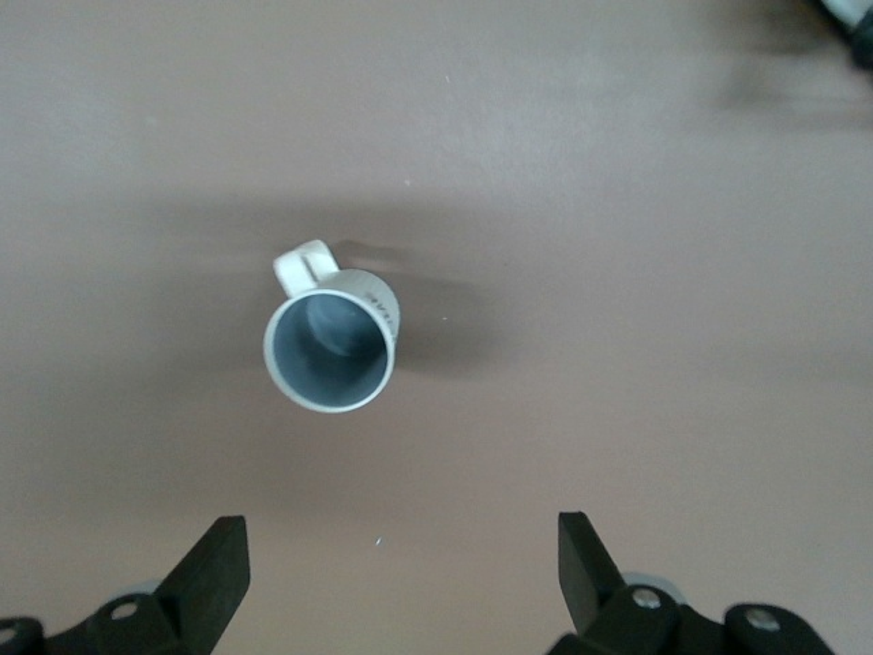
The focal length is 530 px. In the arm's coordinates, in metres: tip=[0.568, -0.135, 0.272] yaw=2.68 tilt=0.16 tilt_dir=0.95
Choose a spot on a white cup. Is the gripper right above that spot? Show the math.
White cup: at (332, 335)
Spot straight below the gripper: (431, 310)
Offset right in the picture ≈ -0.082 m
Offset up in the picture ≈ -0.019 m
Picture right, in the arm's axes = (cos(yaw), sin(yaw)) = (cos(2.68), sin(2.68)) = (-0.895, 0.445)
Picture up, in the arm's axes = (-sin(yaw), cos(yaw)) = (-0.445, -0.895)
Move = offset right * picture right + offset up * picture up = -0.082 * (-0.895, 0.445) + (-0.019) * (-0.445, -0.895) = (0.082, -0.019) m
Target = tip + move = (0.568, -0.135) + (0.082, -0.019) = (0.650, -0.154) m
Length of the move = sqrt(0.082^2 + (-0.019)^2) = 0.084 m
Lined up (within 0.02 m)? 0.084 >= 0.02, so no
